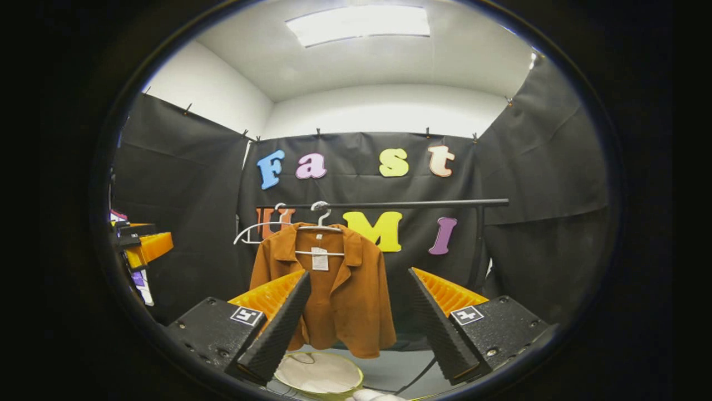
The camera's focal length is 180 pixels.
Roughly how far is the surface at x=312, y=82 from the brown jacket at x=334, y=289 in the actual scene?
My estimate is 235.4 centimeters.

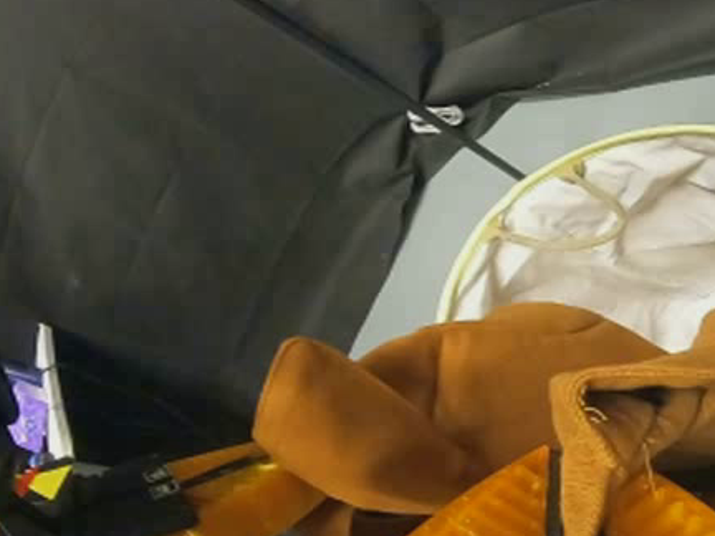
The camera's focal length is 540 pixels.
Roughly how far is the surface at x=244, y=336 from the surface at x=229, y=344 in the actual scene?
My estimate is 5.0 centimeters.

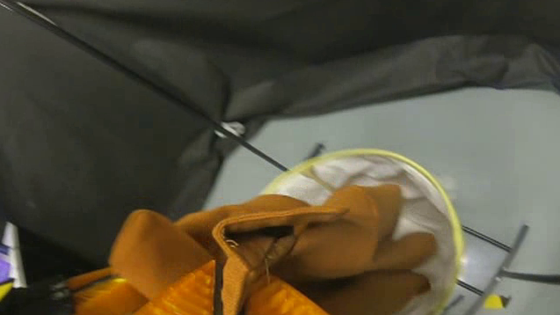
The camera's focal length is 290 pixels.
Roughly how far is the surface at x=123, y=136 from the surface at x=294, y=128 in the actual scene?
My estimate is 67.7 centimeters.

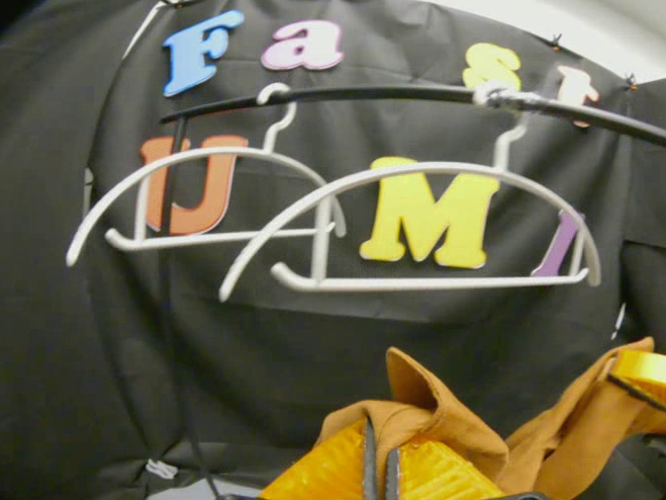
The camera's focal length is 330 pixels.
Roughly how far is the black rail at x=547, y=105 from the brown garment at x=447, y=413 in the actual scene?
My estimate is 24.3 centimeters.

